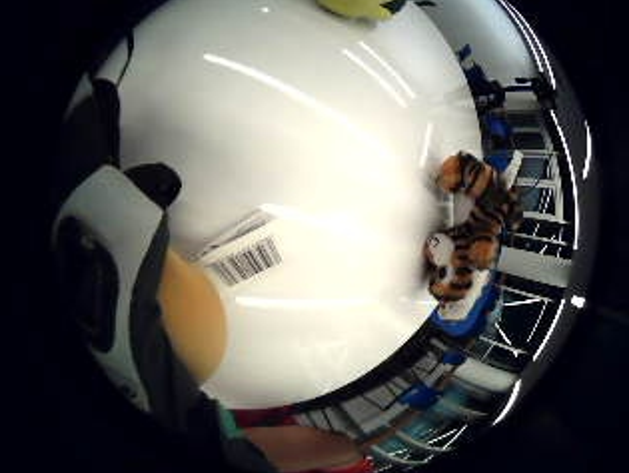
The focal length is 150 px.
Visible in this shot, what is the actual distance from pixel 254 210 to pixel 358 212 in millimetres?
59

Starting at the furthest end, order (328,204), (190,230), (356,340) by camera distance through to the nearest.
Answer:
1. (356,340)
2. (328,204)
3. (190,230)

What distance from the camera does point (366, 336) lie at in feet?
0.431

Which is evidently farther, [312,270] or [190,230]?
[312,270]

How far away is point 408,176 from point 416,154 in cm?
2.4

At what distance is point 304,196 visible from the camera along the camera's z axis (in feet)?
0.235

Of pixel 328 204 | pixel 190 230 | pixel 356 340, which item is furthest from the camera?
pixel 356 340

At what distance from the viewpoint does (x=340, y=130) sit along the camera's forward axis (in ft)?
0.225

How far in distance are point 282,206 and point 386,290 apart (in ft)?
0.376

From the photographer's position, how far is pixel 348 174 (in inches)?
3.02

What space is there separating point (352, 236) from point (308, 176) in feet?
0.148

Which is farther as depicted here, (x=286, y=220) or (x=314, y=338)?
(x=314, y=338)

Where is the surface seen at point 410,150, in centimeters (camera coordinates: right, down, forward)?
(7.5, -6.7, 9.3)

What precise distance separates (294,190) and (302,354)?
4.74 inches

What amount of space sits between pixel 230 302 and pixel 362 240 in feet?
0.282

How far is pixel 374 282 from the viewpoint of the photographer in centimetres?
11.2

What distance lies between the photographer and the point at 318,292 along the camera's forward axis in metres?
0.092

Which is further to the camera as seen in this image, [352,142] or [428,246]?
[428,246]

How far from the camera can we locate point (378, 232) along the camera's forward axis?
0.100 m

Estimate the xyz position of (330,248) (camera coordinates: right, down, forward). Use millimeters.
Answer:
(9, 7, 87)

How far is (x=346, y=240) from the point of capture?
90 mm

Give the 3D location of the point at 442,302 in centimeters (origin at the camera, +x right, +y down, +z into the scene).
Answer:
(13.4, 7.3, 12.0)

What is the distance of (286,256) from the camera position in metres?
0.075
